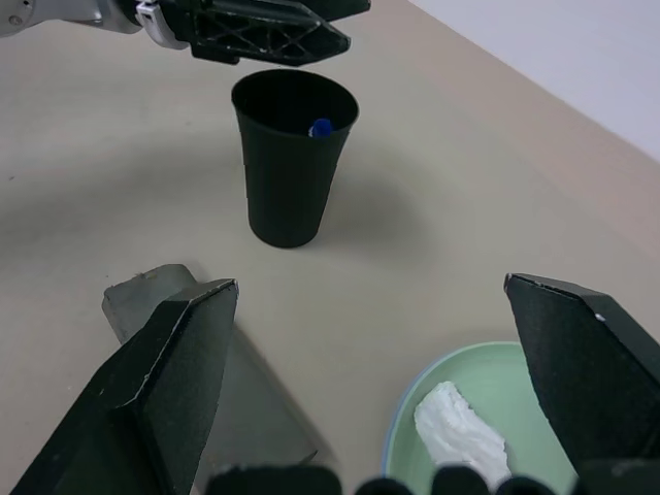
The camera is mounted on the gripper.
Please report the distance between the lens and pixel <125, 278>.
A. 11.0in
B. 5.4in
A. 11.0in
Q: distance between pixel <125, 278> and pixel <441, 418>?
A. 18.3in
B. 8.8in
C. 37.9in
B. 8.8in
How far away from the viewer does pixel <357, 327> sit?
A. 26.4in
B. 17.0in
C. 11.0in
C. 11.0in
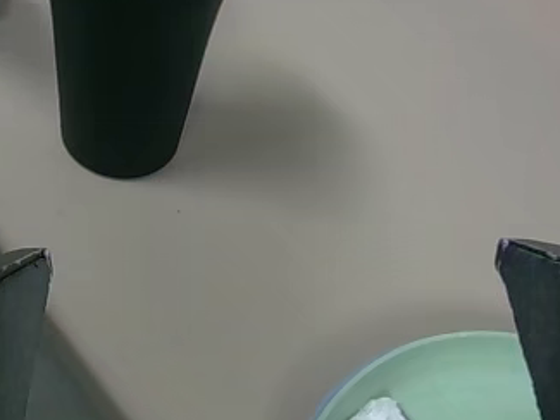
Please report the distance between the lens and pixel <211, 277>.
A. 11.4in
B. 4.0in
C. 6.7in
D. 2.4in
A. 11.4in
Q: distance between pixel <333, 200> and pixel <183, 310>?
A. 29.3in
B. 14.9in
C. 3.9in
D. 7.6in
C. 3.9in
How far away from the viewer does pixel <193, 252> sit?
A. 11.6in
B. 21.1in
A. 11.6in
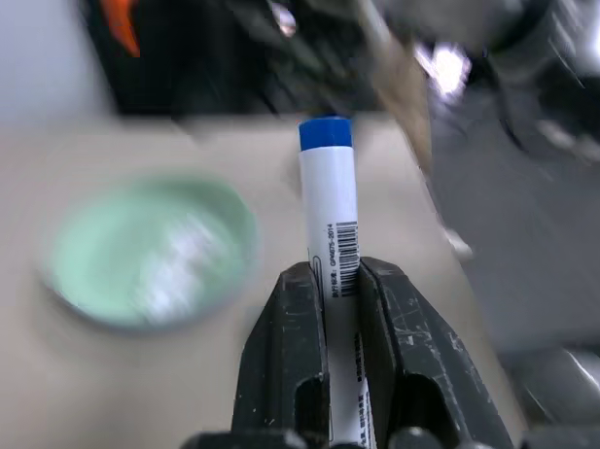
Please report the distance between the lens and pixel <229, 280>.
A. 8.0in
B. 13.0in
B. 13.0in
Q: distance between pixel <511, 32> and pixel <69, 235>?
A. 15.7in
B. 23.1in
A. 15.7in
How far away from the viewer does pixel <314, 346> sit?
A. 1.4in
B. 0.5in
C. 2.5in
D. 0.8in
C. 2.5in
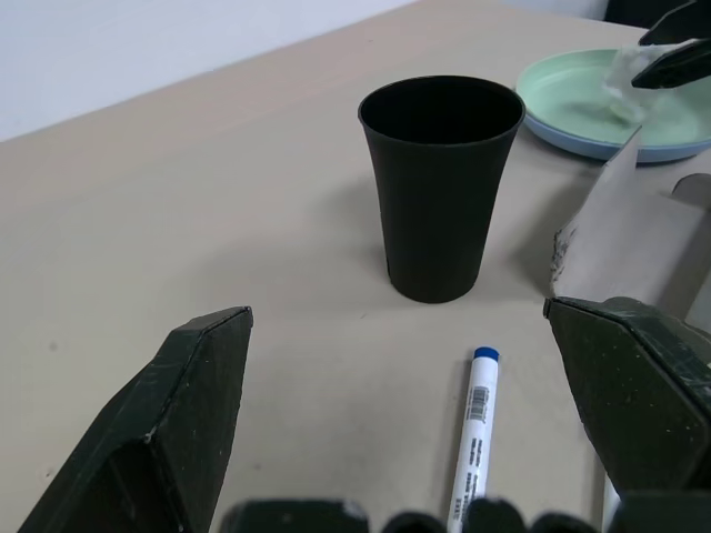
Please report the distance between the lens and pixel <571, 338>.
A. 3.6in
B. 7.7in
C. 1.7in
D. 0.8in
A. 3.6in
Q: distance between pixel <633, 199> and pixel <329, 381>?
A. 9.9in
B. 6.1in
A. 9.9in
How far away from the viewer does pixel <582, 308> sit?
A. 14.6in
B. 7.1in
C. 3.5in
C. 3.5in
